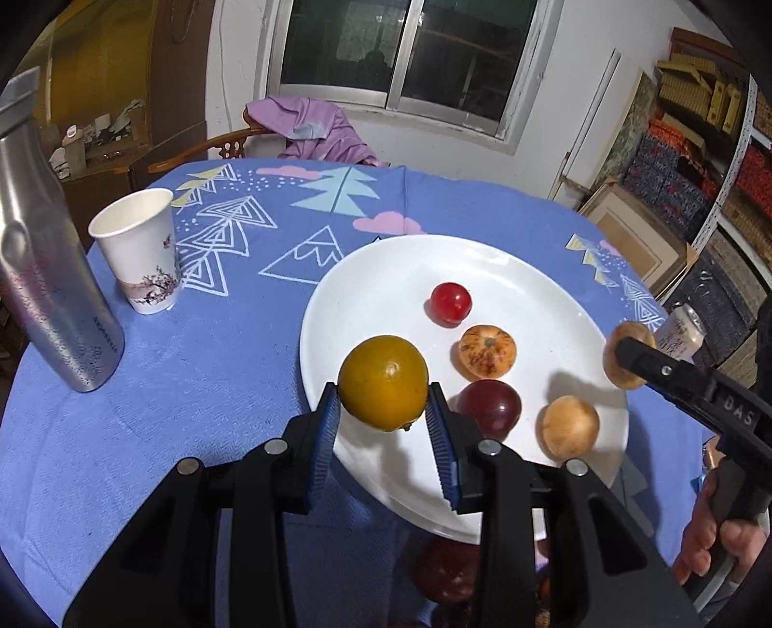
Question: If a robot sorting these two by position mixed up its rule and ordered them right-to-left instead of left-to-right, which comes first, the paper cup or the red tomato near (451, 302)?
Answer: The red tomato

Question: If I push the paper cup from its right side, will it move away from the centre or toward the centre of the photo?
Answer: Away from the centre

